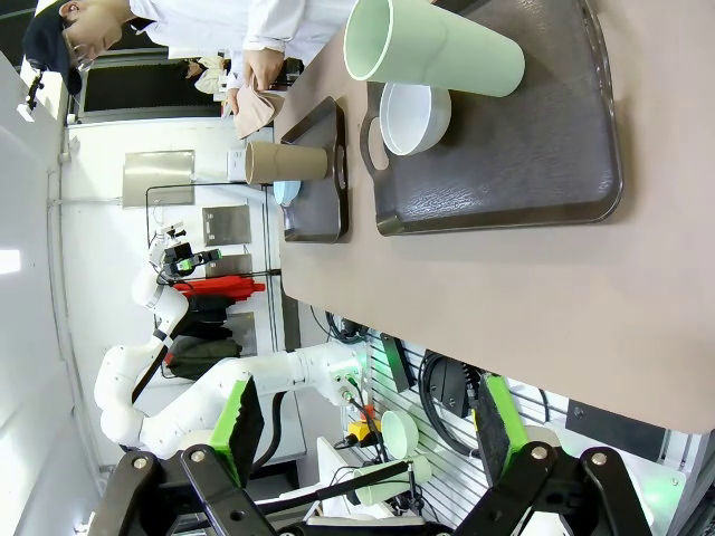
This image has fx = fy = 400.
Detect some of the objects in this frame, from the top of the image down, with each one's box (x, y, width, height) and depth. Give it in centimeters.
1. light green cup: [344, 0, 181, 97]; 26.7 cm
2. dark brown tray: [360, 0, 262, 236]; 33.6 cm
3. white bowl: [380, 84, 71, 71]; 48.8 cm
4. dark brown tray: [280, 97, 69, 146]; 86.9 cm
5. tan cup: [245, 142, 82, 42]; 71.5 cm
6. light blue bowl: [274, 181, 28, 24]; 93.8 cm
7. red cloth: [175, 276, 91, 26]; 424.4 cm
8. white bowl: [381, 410, 38, 50]; 84.5 cm
9. light green cup: [353, 456, 79, 50]; 75.8 cm

